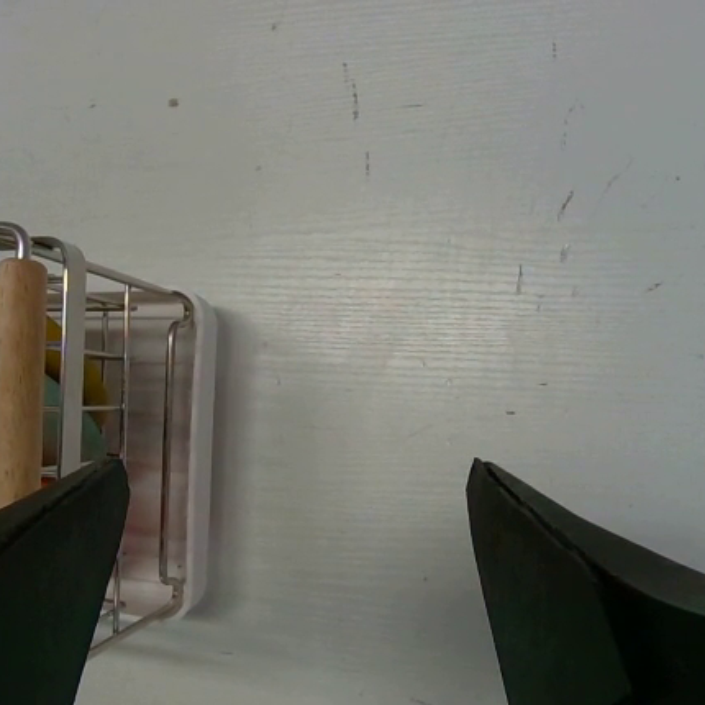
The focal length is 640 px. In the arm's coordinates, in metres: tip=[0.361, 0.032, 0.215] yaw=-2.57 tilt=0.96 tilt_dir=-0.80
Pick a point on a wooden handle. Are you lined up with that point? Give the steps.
Wooden handle: at (22, 277)
Going straight down, the gripper lands at: (413, 453)
Offset right in the picture ≈ -0.096 m
Offset up in the picture ≈ 0.057 m
Picture right, in the arm's axes = (cos(yaw), sin(yaw)) = (cos(-2.57), sin(-2.57)) = (-0.841, -0.541)
Picture up, in the arm's axes = (-sin(yaw), cos(yaw)) = (0.541, -0.841)
Move = offset right × picture right + offset up × picture up = -0.096 × (-0.841, -0.541) + 0.057 × (0.541, -0.841) = (0.112, 0.004) m
Goal = tip + move = (0.361, 0.032) + (0.112, 0.004) = (0.473, 0.036) m
Length of the move = √(0.112² + 0.004²) = 0.112 m
Lined up (within 0.02 m)? 0.112 ≥ 0.02, so no
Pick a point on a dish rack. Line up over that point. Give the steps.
Dish rack: at (150, 335)
Going straight down, the gripper lands at: (413, 453)
Offset right in the picture ≈ -0.144 m
Offset up in the picture ≈ 0.064 m
Picture right, in the arm's axes = (cos(yaw), sin(yaw)) = (cos(-2.57), sin(-2.57)) = (-0.841, -0.541)
Picture up, in the arm's axes = (-sin(yaw), cos(yaw)) = (0.541, -0.841)
Move = offset right × picture right + offset up × picture up = -0.144 × (-0.841, -0.541) + 0.064 × (0.541, -0.841) = (0.156, 0.024) m
Goal = tip + move = (0.361, 0.032) + (0.156, 0.024) = (0.517, 0.056) m
Length of the move = √(0.156² + 0.024²) = 0.158 m
Already lined up (within 0.02 m)? 0.158 ≥ 0.02, so no
